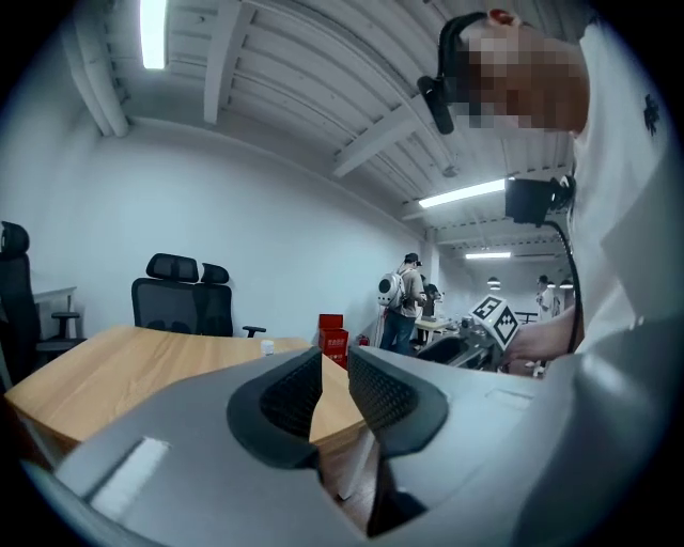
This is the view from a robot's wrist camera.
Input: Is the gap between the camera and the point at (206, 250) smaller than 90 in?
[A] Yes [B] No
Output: A
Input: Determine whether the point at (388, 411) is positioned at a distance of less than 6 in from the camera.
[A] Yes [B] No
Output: A
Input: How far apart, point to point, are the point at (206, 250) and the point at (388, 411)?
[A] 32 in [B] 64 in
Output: B
